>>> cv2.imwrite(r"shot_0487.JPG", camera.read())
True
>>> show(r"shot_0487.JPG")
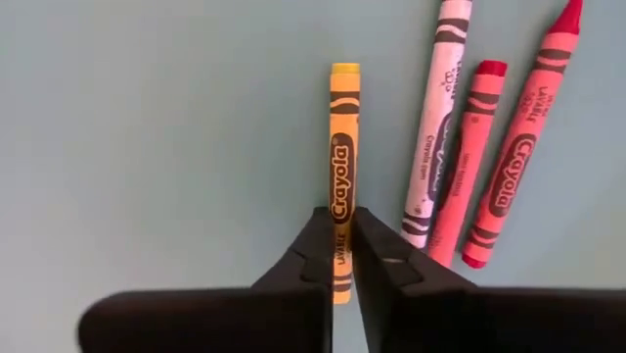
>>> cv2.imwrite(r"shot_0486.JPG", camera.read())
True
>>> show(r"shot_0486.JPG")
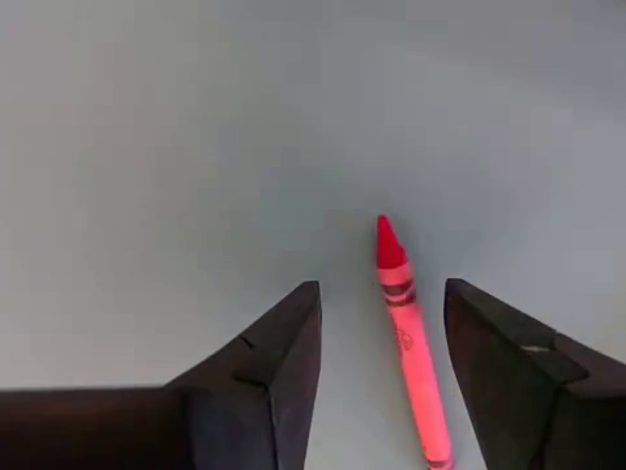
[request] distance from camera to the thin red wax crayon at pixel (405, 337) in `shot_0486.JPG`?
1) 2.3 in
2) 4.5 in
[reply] 2) 4.5 in
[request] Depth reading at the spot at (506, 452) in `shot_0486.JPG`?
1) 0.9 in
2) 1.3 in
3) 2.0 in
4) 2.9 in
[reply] 4) 2.9 in
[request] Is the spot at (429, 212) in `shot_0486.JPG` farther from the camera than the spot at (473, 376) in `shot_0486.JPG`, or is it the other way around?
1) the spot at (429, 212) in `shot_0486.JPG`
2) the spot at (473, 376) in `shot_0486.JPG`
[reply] 1) the spot at (429, 212) in `shot_0486.JPG`
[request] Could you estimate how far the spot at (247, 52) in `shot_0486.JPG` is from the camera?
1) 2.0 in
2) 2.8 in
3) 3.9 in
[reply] 3) 3.9 in
